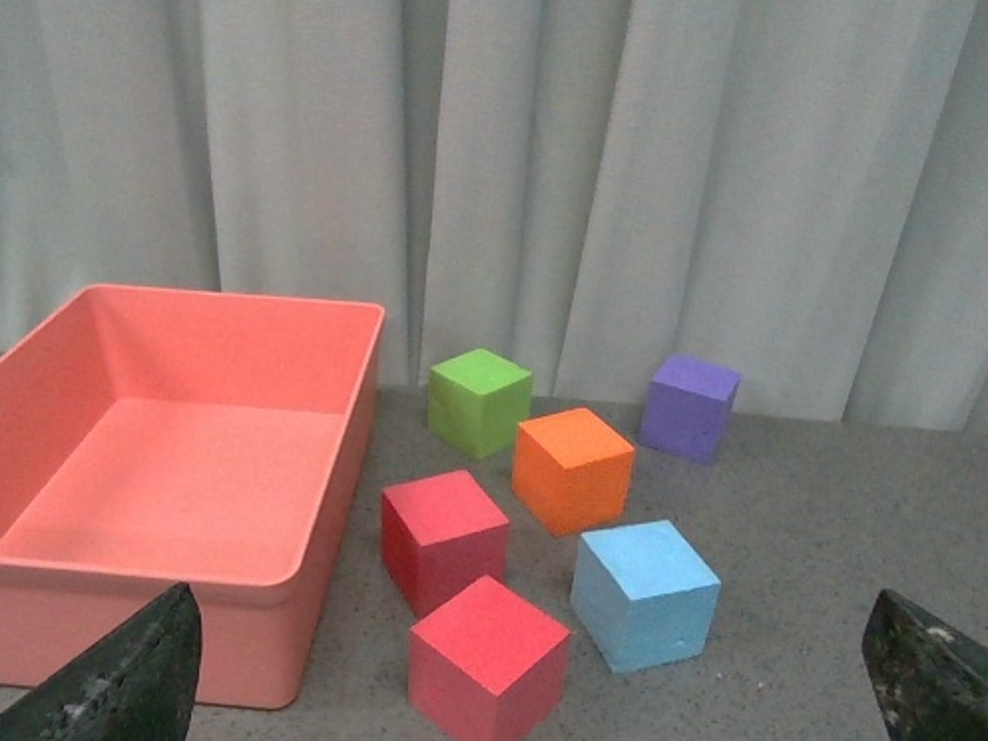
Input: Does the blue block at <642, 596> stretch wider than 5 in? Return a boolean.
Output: False
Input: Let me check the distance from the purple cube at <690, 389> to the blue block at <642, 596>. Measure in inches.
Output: That's roughly 10.0 in.
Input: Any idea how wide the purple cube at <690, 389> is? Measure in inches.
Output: 2.5 in wide.
